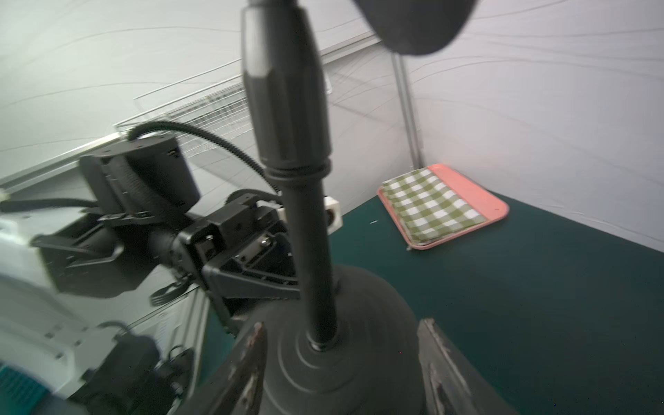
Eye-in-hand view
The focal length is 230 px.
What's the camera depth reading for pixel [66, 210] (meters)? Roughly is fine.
~0.22m
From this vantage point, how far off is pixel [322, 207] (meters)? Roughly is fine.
~0.09m
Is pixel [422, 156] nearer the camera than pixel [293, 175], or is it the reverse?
pixel [293, 175]
